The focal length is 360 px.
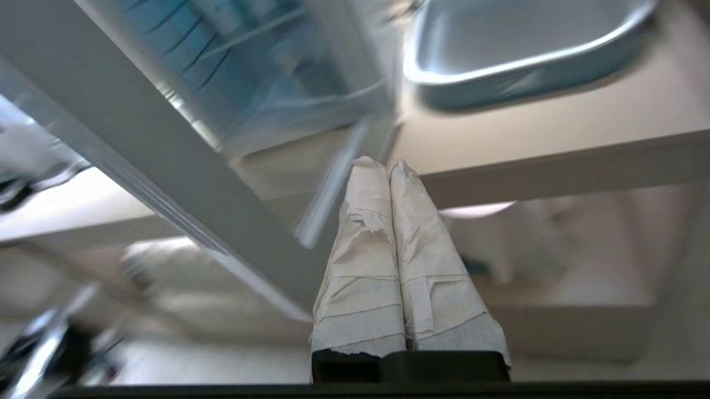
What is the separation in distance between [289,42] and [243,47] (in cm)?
13.6

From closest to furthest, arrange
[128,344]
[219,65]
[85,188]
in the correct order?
[219,65]
[85,188]
[128,344]

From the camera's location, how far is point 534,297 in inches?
32.77

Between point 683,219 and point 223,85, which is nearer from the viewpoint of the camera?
point 683,219

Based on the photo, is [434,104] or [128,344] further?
[128,344]

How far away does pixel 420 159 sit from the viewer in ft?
1.804

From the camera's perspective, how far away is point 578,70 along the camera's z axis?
19.49 inches

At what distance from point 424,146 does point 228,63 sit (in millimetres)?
475

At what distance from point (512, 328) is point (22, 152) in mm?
1691

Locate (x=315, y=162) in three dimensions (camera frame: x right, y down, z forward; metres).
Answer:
(-0.073, -0.071, 0.655)

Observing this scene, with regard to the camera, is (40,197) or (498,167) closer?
(498,167)

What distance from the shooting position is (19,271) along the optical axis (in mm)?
1296

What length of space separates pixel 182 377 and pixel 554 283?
1585 mm

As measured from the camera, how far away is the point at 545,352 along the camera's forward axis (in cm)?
96.5

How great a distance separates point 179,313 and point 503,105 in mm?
1288

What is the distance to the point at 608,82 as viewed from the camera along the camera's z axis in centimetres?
48.9

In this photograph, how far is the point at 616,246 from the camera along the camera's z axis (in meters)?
0.815

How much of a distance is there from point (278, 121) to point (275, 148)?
0.207 ft

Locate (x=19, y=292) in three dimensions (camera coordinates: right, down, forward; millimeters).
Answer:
(-1451, 398, 1540)

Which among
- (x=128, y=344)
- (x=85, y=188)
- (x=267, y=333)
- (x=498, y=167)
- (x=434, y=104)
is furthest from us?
(x=128, y=344)

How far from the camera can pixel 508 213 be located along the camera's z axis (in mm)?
716

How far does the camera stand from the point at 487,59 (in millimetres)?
637

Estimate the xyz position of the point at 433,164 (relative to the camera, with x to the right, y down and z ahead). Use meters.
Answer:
(0.114, -0.054, 0.531)
